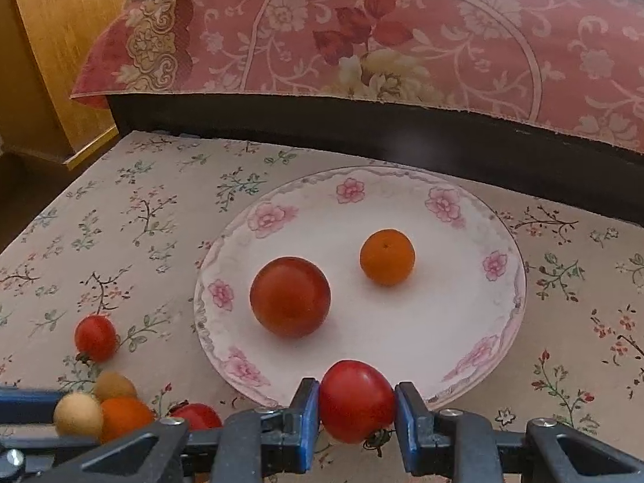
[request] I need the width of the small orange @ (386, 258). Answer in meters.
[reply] 0.033 meters wide.
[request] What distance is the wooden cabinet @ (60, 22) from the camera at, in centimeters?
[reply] Somewhere near 55.5 centimeters.
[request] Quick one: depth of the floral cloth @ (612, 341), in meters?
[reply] The camera is 0.222 meters from the floral cloth @ (612, 341).
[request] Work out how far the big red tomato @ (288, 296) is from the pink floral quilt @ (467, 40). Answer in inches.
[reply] Just about 8.6 inches.
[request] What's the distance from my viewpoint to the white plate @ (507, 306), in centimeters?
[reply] Around 21.4 centimeters.
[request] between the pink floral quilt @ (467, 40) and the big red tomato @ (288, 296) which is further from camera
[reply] The pink floral quilt lies farther out.
